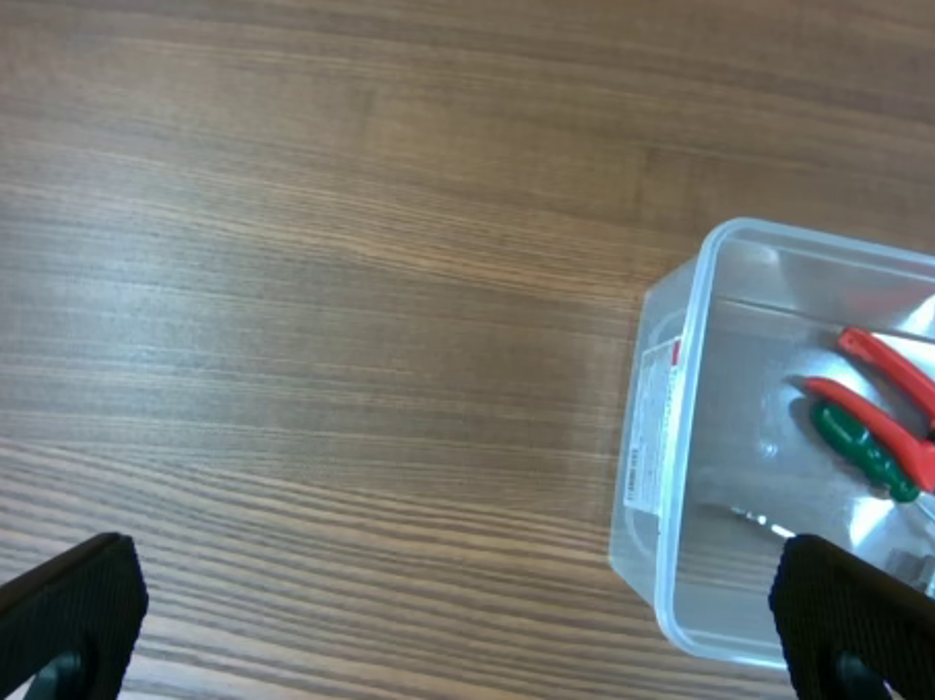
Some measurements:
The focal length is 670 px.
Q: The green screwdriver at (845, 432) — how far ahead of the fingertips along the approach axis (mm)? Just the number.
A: 239
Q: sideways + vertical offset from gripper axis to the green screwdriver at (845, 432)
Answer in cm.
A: right 21.3 / down 14.3
